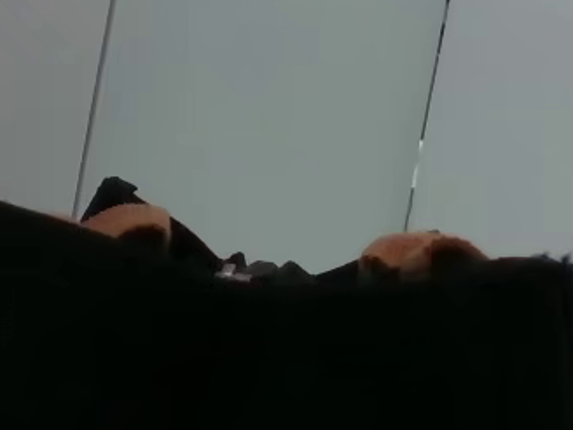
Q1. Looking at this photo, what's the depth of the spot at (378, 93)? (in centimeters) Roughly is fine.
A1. 86 cm

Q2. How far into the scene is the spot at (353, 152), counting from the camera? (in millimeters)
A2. 849 mm

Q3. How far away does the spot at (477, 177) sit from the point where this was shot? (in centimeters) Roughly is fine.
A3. 91 cm

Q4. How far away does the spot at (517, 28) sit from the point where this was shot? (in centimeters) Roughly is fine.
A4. 90 cm

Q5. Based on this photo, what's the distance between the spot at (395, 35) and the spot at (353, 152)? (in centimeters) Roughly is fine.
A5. 10 cm

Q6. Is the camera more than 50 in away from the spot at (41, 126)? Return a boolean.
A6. false

